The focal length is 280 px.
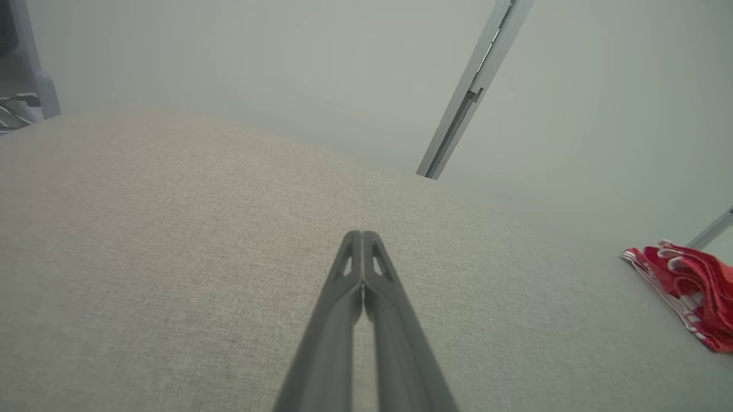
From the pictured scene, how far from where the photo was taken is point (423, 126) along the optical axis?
72.0 cm

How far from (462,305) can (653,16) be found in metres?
0.82

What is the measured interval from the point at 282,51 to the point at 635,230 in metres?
1.21

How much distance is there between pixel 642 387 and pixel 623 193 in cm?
83.1

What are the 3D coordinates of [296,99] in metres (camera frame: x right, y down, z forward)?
(-0.172, -0.290, 0.676)

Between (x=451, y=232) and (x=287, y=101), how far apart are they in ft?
1.78

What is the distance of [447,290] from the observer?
25.2 centimetres

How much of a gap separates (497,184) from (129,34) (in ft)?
3.23

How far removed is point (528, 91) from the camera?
67.2 cm

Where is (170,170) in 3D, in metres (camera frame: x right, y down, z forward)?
(-0.192, -0.047, 0.268)

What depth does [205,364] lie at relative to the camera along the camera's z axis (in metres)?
0.15

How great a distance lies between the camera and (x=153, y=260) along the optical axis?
0.19 m

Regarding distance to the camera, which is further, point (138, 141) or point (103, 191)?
point (138, 141)

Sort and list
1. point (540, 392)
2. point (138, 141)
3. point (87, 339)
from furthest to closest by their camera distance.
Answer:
point (138, 141), point (540, 392), point (87, 339)

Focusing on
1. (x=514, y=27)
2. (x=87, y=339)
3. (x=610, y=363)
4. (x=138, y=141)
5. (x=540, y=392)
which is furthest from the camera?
(x=514, y=27)

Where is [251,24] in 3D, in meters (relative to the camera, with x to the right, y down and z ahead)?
(-0.248, -0.416, 0.582)

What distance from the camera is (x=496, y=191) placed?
833 millimetres

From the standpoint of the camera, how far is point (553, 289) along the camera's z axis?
30.5 centimetres

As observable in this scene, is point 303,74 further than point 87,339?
Yes

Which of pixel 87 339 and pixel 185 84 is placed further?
pixel 185 84

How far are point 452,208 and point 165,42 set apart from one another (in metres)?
0.71

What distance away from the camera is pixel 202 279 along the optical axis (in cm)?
18.8

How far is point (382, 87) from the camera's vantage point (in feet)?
2.17
